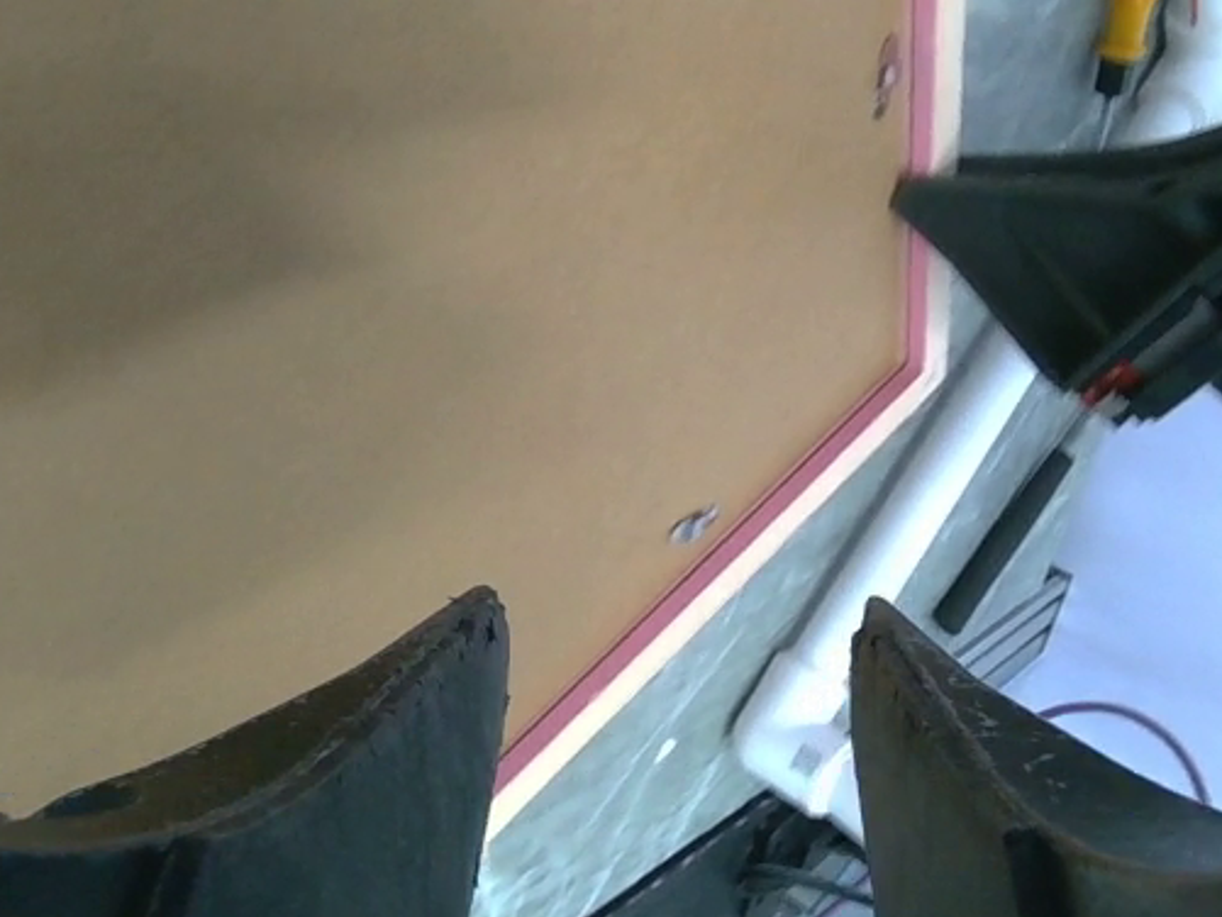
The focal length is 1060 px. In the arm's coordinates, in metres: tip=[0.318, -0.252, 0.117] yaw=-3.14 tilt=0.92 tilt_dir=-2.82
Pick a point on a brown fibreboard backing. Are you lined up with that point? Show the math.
Brown fibreboard backing: at (296, 237)
Spot straight below the gripper: (306, 393)
Offset right in the image ≈ 0.005 m
Offset up in the image ≈ 0.029 m
Image right, in the arm's axes = (cos(yaw), sin(yaw)) = (cos(-3.14), sin(-3.14)) = (-1.000, -0.002)
Image up, in the arm's axes = (-sin(yaw), cos(yaw)) = (0.002, -1.000)
Move = offset right * image right + offset up * image up = 0.005 * (-1.000, -0.002) + 0.029 * (0.002, -1.000) = (-0.005, -0.029) m
Target = tip + move = (0.318, -0.252) + (-0.005, -0.029) = (0.313, -0.281) m
Distance to move = sqrt((-0.005)^2 + (-0.029)^2) = 0.029 m
Lined up (within 0.02 m)? 0.029 >= 0.02, so no
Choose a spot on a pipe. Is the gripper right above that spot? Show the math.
Pipe: at (791, 747)
Spot straight below the gripper: (306, 393)
Offset right in the image ≈ 0.150 m
Offset up in the image ≈ -0.225 m
Image right, in the arm's axes = (cos(yaw), sin(yaw)) = (cos(-3.14), sin(-3.14)) = (-1.000, -0.002)
Image up, in the arm's axes = (-sin(yaw), cos(yaw)) = (0.002, -1.000)
Move = offset right * image right + offset up * image up = 0.150 * (-1.000, -0.002) + (-0.225) * (0.002, -1.000) = (-0.150, 0.225) m
Target = tip + move = (0.318, -0.252) + (-0.150, 0.225) = (0.168, -0.027) m
Distance to move = sqrt((-0.150)^2 + 0.225^2) = 0.270 m
Lined up (within 0.02 m)? 0.270 >= 0.02, so no
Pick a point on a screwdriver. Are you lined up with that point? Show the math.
Screwdriver: at (1130, 35)
Spot straight below the gripper: (306, 393)
Offset right in the image ≈ 0.358 m
Offset up in the image ≈ 0.004 m
Image right, in the arm's axes = (cos(yaw), sin(yaw)) = (cos(-3.14), sin(-3.14)) = (-1.000, -0.002)
Image up, in the arm's axes = (-sin(yaw), cos(yaw)) = (0.002, -1.000)
Move = offset right * image right + offset up * image up = 0.358 * (-1.000, -0.002) + 0.004 * (0.002, -1.000) = (-0.358, -0.005) m
Target = tip + move = (0.318, -0.252) + (-0.358, -0.005) = (-0.040, -0.257) m
Distance to move = sqrt((-0.358)^2 + (-0.005)^2) = 0.358 m
Lined up (within 0.02 m)? 0.358 >= 0.02, so no
